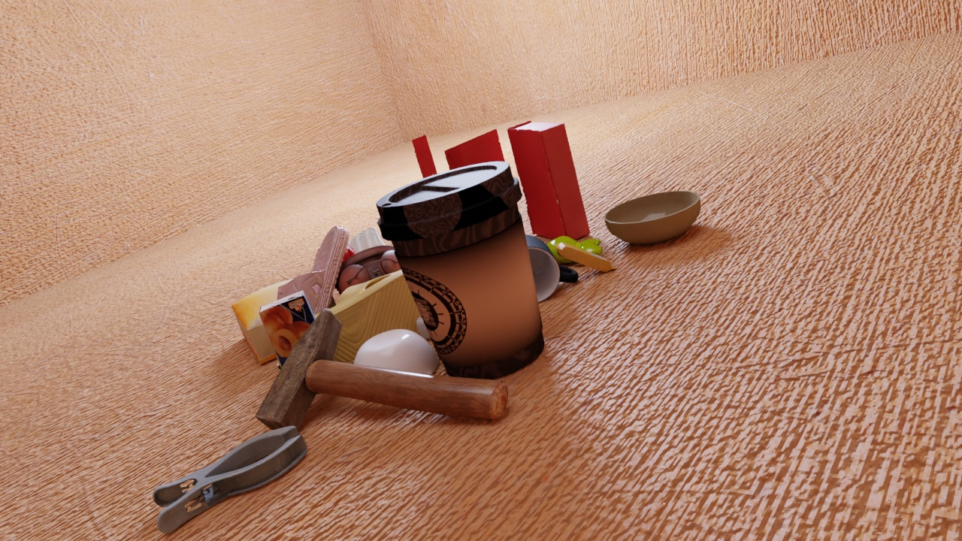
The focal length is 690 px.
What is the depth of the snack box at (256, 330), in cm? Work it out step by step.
Edge pixels: (261, 288), (261, 364)
Real size parallel to the image plane ≈ 12.9 cm
Apparent size = 364 - 288 = 76 px
Depth = focal length * real size / apparent size = 690 * 12.9 / 76 = 117.1 cm
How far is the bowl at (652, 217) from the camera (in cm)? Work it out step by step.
Edge pixels: (607, 229), (700, 205)
Real size parallel to the image plane ≈ 15.4 cm
Apparent size = sqrt((700 - 607)^2 + (229 - 205)^2) = 96 px
Depth = focal length * real size / apparent size = 690 * 15.4 / 96 = 110.7 cm
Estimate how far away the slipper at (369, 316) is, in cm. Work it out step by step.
Edge pixels: (335, 349), (419, 313)
Real size parallel to the image plane ≈ 13.1 cm
Apparent size = sqrt((419 - 335)^2 + (349 - 313)^2) = 91 px
Depth = focal length * real size / apparent size = 690 * 13.1 / 91 = 99.3 cm
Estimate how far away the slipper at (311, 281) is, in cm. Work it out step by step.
Edge pixels: (342, 227), (279, 299)
Real size parallel to the image plane ≈ 14.5 cm
Apparent size = sqrt((342 - 279)^2 + (299 - 227)^2) = 96 px
Depth = focal length * real size / apparent size = 690 * 14.5 / 96 = 104.2 cm
